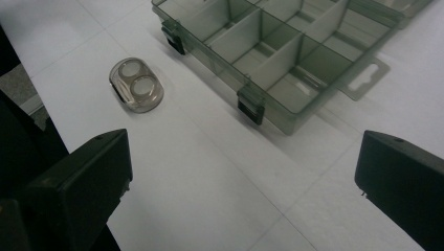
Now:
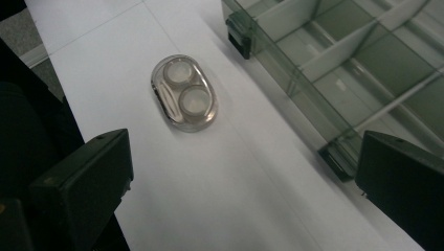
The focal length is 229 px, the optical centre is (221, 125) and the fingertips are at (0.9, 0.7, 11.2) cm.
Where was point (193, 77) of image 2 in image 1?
[140, 71]
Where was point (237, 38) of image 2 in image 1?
[170, 38]
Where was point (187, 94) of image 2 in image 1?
[136, 83]
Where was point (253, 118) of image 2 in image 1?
[191, 95]
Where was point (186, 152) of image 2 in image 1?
[141, 127]
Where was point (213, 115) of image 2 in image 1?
[157, 95]
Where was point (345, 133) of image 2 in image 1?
[246, 84]
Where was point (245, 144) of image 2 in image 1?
[185, 114]
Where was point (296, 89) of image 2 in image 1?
[220, 68]
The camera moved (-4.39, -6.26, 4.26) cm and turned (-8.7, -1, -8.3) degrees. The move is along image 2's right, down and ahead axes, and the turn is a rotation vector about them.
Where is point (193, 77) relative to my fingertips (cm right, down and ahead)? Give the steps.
Match in image 1: (140, 71)
Lens distortion: small
Corrected for the turn = (140, 71) rotated by (8.7, 1, 8.3) degrees = (152, 22)
Disparity in y = 22 - 77 = -55 px
Pixels from centre = 22 - 125 = -103 px
Depth = (focal length · move down - pixels from centre · move ahead) / disparity = (229 · (-6.26) - (-103) · 4.26) / (-55) = (-1433.54 - (-438.78)) / (-55) = -994.76 / (-55) = 18.1 cm
Right of the camera = (x - centre x) · depth / focal length = (193 - 221) · 18.1 / 229 = -2.2 cm
Down from the camera = (y - centre y) · depth / focal length = (77 - 125) · 18.1 / 229 = -3.8 cm
From the fingertips = (right, down, depth) - fingertips = (-2.2, -3.8, 18.1) - (0.9, 0.7, 11.2) = (-3.1, -4.5, 6.9) cm
Between the fingers? no
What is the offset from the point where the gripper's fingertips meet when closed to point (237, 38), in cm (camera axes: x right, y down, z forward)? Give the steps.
Match in image 1: (170, 38)
Lens distortion: small
Corrected for the turn = (170, 38) rotated by (8.7, 1, 8.3) degrees = (187, -11)
Disparity in x = 187 - 237 = -50 px
Pixels from centre = 187 - 221 = -34 px
Depth = (focal length · move right - pixels from centre · move ahead) / disparity = (229 · (-4.39) - (-34) · 4.26) / (-50) = (-1005.31 - (-144.84)) / (-50) = -860.47 / (-50) = 17.2 cm
Right of the camera = (x - centre x) · depth / focal length = (237 - 221) · 17.2 / 229 = 1.2 cm
Down from the camera = (y - centre y) · depth / focal length = (38 - 125) · 17.2 / 229 = -6.5 cm
From the fingertips = (right, down, depth) - fingertips = (1.2, -6.5, 17.2) - (0.9, 0.7, 11.2) = (0.3, -7.2, 6.0) cm
Between the fingers? no
